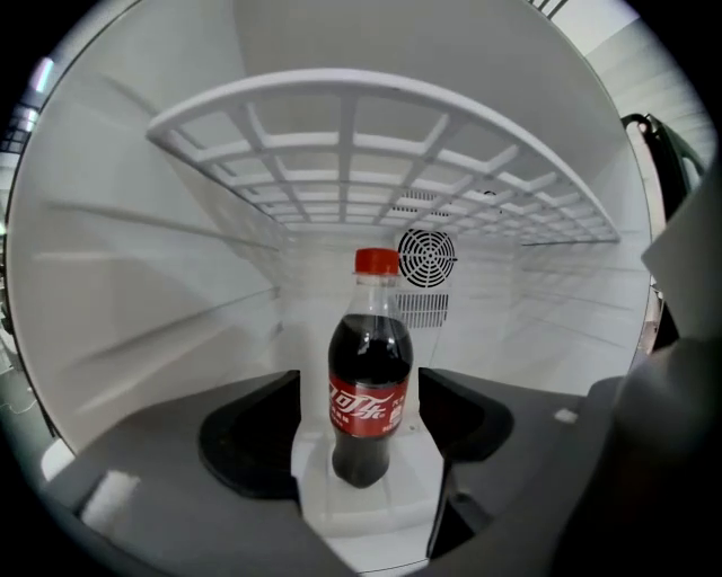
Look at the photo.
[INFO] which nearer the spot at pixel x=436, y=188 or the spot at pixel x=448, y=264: the spot at pixel x=436, y=188
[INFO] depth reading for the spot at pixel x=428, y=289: 205 mm
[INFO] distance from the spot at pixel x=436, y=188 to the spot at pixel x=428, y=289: 137 mm
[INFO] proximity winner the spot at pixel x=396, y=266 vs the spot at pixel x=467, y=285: the spot at pixel x=396, y=266
